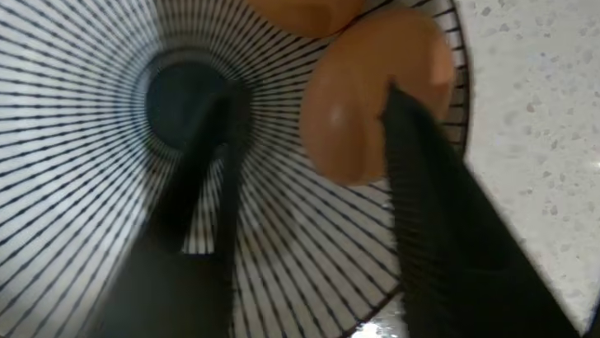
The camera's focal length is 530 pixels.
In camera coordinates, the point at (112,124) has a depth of seventeen centimetres.
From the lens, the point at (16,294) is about sixteen centimetres away.
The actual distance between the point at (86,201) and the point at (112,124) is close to three centimetres.
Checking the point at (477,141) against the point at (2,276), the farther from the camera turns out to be the point at (477,141).
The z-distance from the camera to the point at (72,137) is seventeen centimetres.
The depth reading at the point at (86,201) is seventeen centimetres.
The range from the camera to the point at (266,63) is eighteen centimetres.
